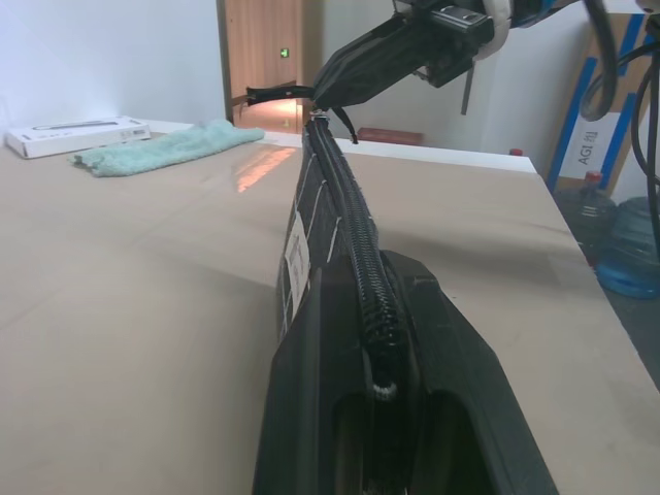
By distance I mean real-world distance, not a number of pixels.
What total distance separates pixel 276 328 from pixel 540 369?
0.162 m

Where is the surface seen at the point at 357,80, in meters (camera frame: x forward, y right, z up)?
(0.217, 0.015, 0.091)

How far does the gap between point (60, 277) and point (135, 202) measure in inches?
6.01

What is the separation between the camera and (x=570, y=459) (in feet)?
0.616

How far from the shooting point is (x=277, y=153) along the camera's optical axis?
631 mm

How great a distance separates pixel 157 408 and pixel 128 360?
45mm

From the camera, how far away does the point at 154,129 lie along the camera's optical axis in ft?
2.454

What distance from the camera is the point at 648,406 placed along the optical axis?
217mm

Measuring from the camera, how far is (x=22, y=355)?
0.237 meters

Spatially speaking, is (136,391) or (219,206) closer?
(136,391)

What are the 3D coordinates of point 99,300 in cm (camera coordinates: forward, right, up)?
(28.5, -16.3, -3.6)

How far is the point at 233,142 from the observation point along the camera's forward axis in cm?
65.1

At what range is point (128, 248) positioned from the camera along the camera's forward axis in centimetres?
35.3

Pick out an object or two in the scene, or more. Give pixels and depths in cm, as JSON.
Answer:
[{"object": "closed zipper", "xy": [339, 190], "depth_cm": 12.2}]

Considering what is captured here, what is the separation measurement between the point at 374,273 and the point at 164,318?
230 millimetres

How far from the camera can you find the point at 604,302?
11.81 inches

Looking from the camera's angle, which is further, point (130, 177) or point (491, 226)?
point (130, 177)

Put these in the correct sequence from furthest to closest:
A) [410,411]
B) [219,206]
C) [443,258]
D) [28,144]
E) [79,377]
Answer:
[28,144]
[219,206]
[443,258]
[79,377]
[410,411]
